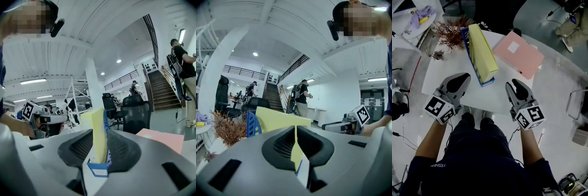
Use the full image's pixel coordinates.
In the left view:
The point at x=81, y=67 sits 2.30 metres from the camera.
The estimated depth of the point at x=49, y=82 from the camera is 2.75 metres.
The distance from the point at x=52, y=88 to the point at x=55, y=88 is 0.25 metres.
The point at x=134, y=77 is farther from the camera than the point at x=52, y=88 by 1.71 metres.
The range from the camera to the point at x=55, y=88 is 3.75 metres.
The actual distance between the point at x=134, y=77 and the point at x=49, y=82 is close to 7.20 metres.
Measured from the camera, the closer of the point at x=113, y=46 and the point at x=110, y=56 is the point at x=113, y=46.
